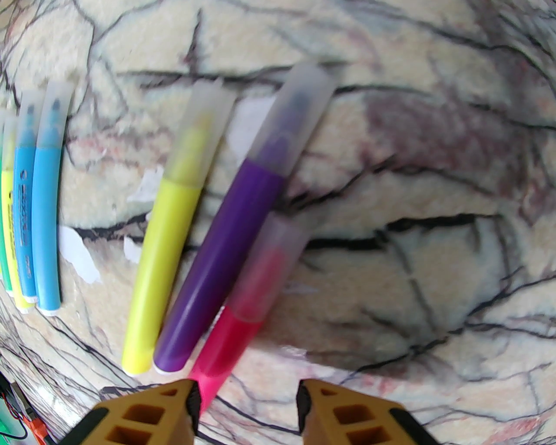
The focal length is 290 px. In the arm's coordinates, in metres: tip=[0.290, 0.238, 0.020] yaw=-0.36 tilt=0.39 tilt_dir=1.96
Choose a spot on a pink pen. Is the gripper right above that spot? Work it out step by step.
Pink pen: pixel (230, 343)
Spot straight below the gripper: (269, 341)
Offset right in the picture ≈ -0.012 m
Offset up in the picture ≈ 0.005 m
Picture right, in the arm's axes = (cos(yaw), sin(yaw)) = (cos(-0.36), sin(-0.36)) = (0.936, -0.352)
Picture up, in the arm's axes = (-sin(yaw), cos(yaw)) = (0.352, 0.936)
Move = offset right × picture right + offset up × picture up = -0.012 × (0.936, -0.352) + 0.005 × (0.352, 0.936) = (-0.009, 0.009) m
New position = tip + move = (0.290, 0.238) + (-0.009, 0.009) = (0.281, 0.247) m
Distance to move = √((-0.009)² + 0.009²) = 0.013 m
Lined up (within 0.02 m)? 0.013 < 0.02, so yes
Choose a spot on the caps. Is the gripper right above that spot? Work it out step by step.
Caps: pixel (299, 113)
Spot straight below the gripper: (269, 341)
Offset right in the picture ≈ 0.009 m
Offset up in the picture ≈ 0.084 m
Picture right, in the arm's axes = (cos(yaw), sin(yaw)) = (cos(-0.36), sin(-0.36)) = (0.936, -0.352)
Picture up, in the arm's axes = (-sin(yaw), cos(yaw)) = (0.352, 0.936)
Move = offset right × picture right + offset up × picture up = 0.009 × (0.936, -0.352) + 0.084 × (0.352, 0.936) = (0.038, 0.075) m
New position = tip + move = (0.290, 0.238) + (0.038, 0.075) = (0.328, 0.313) m
Distance to move = √(0.038² + 0.075²) = 0.084 m
Lined up (within 0.02 m)? 0.084 ≥ 0.02, so no
